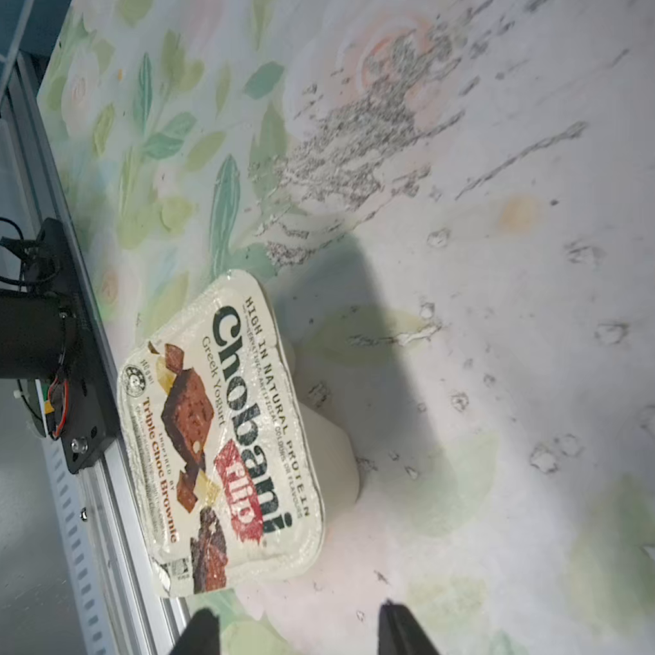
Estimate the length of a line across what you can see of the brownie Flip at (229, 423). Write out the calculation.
True span ≈ 10.6 cm
Edges: (196, 297), (271, 579)
Span in pixels = √((271 − 196)² + (579 − 297)²) = 292 px
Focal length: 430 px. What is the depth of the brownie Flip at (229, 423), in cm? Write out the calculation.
Distance from the camera = focal length × true span / span in pixels = 430 × 10.6 / 292 = 15.6 cm
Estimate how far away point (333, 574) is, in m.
0.189
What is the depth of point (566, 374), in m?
0.134
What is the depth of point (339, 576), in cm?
18.7
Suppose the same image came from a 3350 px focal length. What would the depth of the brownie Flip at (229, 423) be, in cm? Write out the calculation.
Distance from the camera = focal length × true span / span in pixels = 3350 × 10.6 / 292 = 121.6 cm
